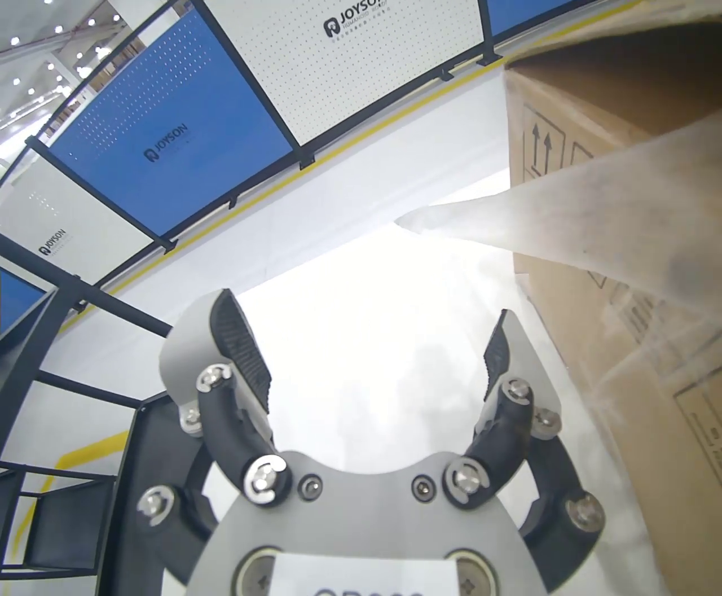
Operator: What is the depth value of point (278, 176)? [feet]
Robot: 7.1
Operator: Give me the depth of point (248, 442). [feet]
Robot: 0.2
Operator: whether point (360, 108) is farther from the viewer than point (262, 524)
Robot: Yes.
